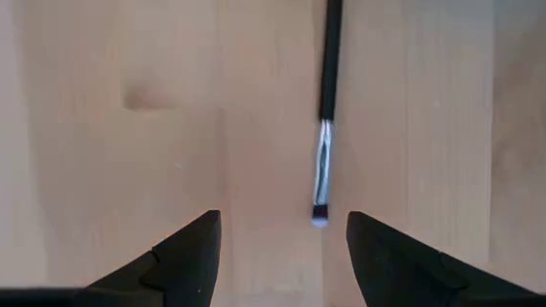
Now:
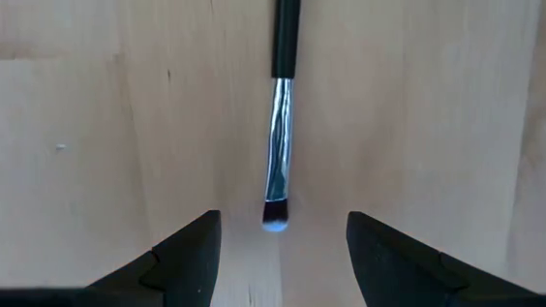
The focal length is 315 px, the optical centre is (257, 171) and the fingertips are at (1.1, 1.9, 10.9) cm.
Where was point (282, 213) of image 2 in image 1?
[324, 214]
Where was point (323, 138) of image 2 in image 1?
[353, 161]
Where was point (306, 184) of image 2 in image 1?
[342, 193]
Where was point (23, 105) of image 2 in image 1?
[156, 138]
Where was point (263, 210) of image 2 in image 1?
[313, 211]
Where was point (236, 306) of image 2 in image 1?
[288, 283]
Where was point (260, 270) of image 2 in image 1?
[308, 256]
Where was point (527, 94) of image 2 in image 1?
[490, 133]
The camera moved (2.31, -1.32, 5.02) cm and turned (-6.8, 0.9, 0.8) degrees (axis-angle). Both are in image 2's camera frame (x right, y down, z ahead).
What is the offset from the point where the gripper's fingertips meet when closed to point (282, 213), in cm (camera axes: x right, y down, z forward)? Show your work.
Same point in image 1: (324, 214)
Lens distortion: small
Without the rotation = (324, 214) rotated by (6.8, -0.9, -0.8) degrees = (319, 175)
Shift in y = 175 - 213 = -38 px
Pixels from centre = 175 - 171 = 4 px
Depth = (focal length * move down - pixels from centre * move ahead) / shift = (315 * (-1.32) - 4 * 5.02) / (-38) = (-415.8 - 20.08) / (-38) = -435.88 / (-38) = 11.5 cm
Right of the camera = (x - centre x) * depth / focal length = (282 - 257) * 11.5 / 315 = 0.9 cm
Down from the camera = (y - centre y) * depth / focal length = (213 - 171) * 11.5 / 315 = 1.5 cm
From the fingertips = (right, down, depth) - fingertips = (0.9, 1.5, 11.5) - (1.1, 1.9, 10.9) = (-0.2, -0.4, 0.6) cm
Between the fingers? maybe
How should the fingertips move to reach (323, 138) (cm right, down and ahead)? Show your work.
Same point in image 1: (353, 161)
Lens distortion: small
Without the rotation = (353, 161) rotated by (6.8, -0.9, -0.8) degrees = (348, 122)
Shift in x = 348 - 323 = 25 px
Pixels from centre = 348 - 257 = 91 px
Depth = (focal length * move right - pixels from centre * move ahead) / shift = (315 * 2.31 - 91 * 5.02) / 25 = (727.65 - 456.82) / 25 = 270.83 / 25 = 10.8 cm
Right of the camera = (x - centre x) * depth / focal length = (323 - 257) * 10.8 / 315 = 2.3 cm
Down from the camera = (y - centre y) * depth / focal length = (138 - 171) * 10.8 / 315 = -1.1 cm
From the fingertips = (right, down, depth) - fingertips = (2.3, -1.1, 10.8) - (1.1, 1.9, 10.9) = (1.2, -3.0, -0.1) cm
Between the fingers? no
